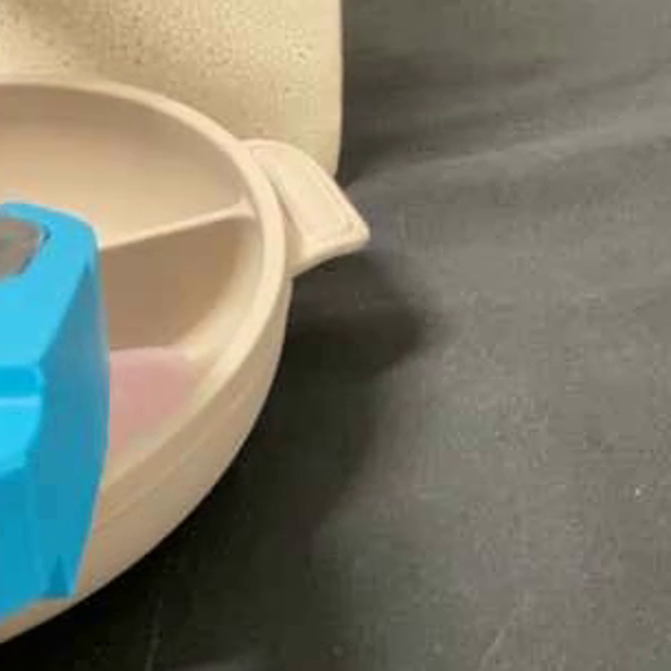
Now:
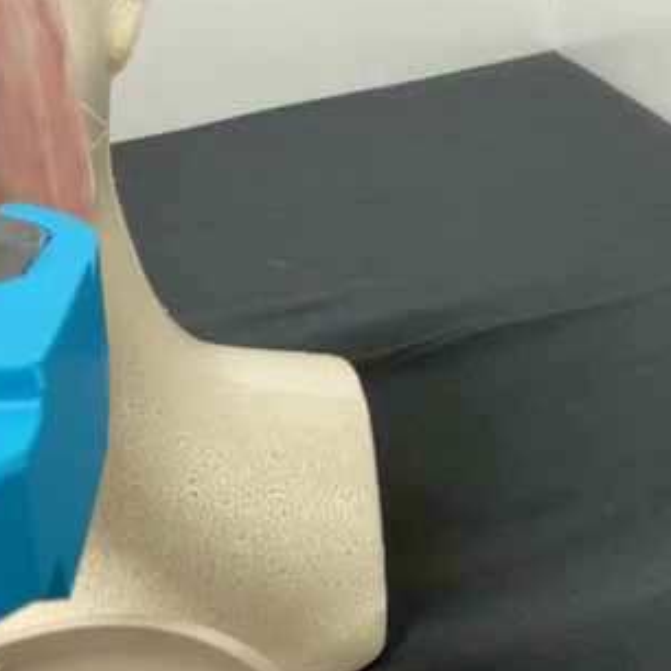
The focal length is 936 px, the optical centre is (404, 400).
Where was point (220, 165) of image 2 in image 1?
out of view
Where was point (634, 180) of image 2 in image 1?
out of view
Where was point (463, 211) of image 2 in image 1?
out of view
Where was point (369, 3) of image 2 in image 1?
out of view
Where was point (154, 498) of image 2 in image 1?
out of view
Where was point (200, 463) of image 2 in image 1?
out of view
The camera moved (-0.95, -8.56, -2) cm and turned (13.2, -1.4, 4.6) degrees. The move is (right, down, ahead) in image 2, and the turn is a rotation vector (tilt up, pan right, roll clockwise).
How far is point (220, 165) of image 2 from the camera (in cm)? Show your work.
Same point in image 1: out of view, so can't triangulate
Depth by eye ≈ 80.4 cm
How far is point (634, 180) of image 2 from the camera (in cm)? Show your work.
Same point in image 1: out of view, so can't triangulate
Depth by eye ≈ 61.8 cm
